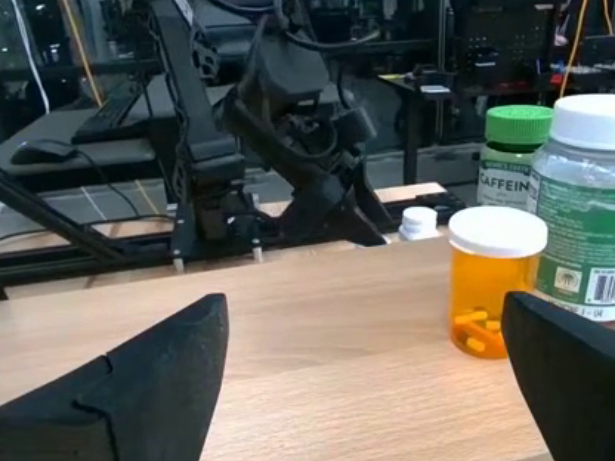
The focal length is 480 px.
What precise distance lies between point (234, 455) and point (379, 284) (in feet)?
0.48

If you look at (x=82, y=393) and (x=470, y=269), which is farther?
(x=470, y=269)

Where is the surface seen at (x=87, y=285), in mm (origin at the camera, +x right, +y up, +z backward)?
(-283, -72, -631)

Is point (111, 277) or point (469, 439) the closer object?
point (469, 439)

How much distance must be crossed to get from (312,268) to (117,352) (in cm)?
26.1

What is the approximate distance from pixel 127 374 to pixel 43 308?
286 mm

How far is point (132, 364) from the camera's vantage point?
72 mm

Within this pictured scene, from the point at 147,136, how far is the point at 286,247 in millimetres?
547

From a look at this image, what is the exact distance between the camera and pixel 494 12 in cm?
210.3

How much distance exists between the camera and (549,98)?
2.31 m

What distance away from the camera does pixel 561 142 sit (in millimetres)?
234

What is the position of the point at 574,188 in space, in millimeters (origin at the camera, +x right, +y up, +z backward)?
(129, 20, -225)

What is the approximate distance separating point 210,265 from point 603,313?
491mm

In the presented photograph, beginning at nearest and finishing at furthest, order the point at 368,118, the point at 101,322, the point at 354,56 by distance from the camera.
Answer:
the point at 101,322
the point at 368,118
the point at 354,56

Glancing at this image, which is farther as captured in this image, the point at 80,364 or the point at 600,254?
the point at 80,364

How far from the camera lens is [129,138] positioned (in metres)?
1.07

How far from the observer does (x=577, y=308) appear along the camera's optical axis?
244mm

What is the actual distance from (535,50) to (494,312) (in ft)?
7.80

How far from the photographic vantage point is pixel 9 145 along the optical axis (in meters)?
1.03

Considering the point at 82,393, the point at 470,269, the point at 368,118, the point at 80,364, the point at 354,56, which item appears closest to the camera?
the point at 82,393

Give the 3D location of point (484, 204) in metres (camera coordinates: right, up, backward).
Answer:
(0.123, 0.018, -0.327)

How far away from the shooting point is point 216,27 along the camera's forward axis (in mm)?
518

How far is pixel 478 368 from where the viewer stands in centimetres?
23.5
